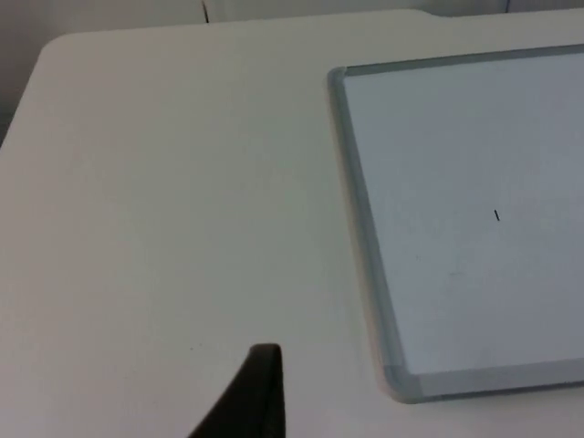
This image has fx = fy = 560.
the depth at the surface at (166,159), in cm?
Roughly 56.0 cm
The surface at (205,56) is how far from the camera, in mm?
Roughly 674 mm
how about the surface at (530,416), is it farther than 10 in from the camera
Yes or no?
Yes
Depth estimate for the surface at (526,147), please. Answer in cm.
Roughly 54.3 cm
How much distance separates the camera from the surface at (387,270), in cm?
Roughly 46.0 cm
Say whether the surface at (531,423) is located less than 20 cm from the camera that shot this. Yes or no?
No
